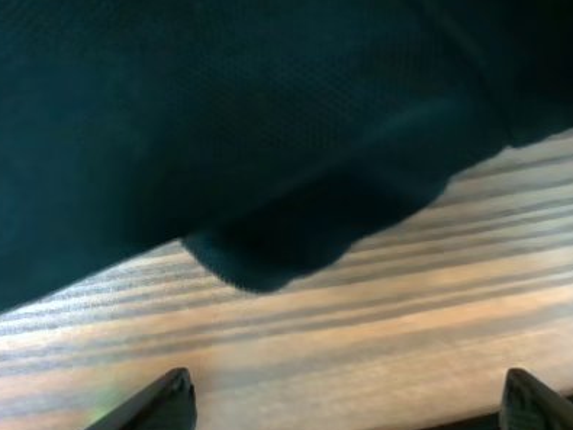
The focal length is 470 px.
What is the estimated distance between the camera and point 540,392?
0.07 m

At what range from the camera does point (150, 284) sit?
13.5 cm

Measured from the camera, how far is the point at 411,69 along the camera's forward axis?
92mm

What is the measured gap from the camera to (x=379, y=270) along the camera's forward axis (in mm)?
140

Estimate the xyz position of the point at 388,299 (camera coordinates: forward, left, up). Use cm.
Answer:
(15.1, -3.3, -2.8)

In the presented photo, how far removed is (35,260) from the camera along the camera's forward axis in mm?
119

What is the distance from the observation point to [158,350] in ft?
0.52

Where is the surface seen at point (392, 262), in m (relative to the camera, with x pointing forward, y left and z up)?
(0.138, -0.032, -0.014)

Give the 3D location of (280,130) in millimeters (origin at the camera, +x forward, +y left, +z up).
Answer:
(99, 1, 17)

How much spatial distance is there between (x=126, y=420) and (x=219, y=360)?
0.312 ft

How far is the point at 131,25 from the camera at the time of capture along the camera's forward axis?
85mm

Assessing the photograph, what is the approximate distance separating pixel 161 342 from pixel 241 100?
3.59 inches

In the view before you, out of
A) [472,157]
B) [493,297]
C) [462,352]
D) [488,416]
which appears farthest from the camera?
[488,416]

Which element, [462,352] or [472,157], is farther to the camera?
[462,352]

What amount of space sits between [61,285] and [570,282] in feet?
0.52

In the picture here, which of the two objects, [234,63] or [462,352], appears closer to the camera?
[234,63]

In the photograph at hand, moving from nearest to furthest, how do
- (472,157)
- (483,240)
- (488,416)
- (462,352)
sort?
(472,157) < (483,240) < (462,352) < (488,416)

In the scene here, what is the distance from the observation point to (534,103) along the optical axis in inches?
3.93

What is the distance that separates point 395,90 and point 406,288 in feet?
0.24

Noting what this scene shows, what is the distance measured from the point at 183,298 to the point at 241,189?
0.05 metres

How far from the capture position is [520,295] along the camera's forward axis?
6.18 inches

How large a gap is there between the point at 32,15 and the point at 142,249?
2.19 inches

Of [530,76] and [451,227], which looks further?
[451,227]
